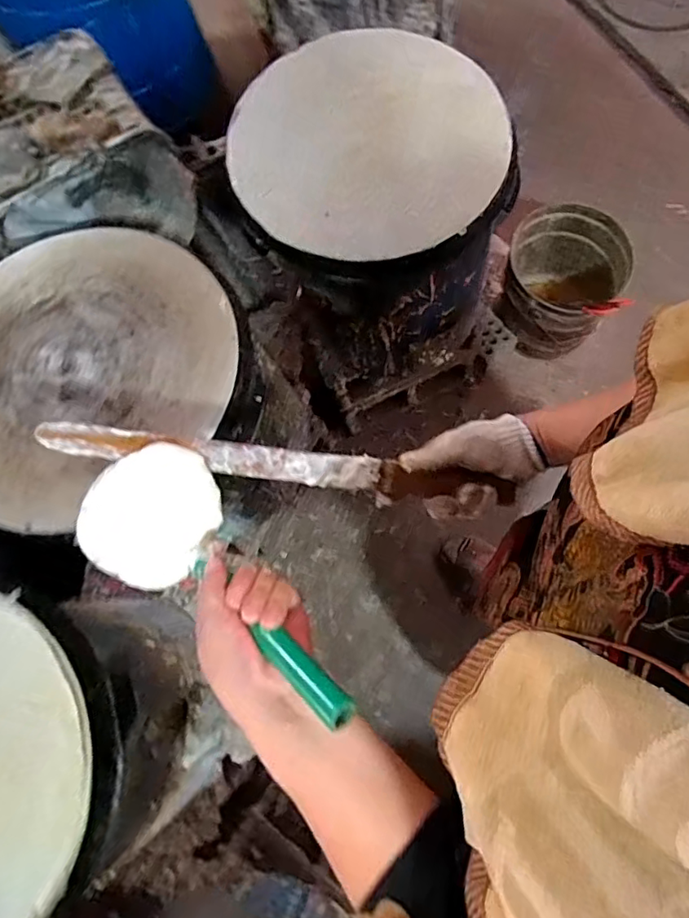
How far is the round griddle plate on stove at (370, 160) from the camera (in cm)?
72.8
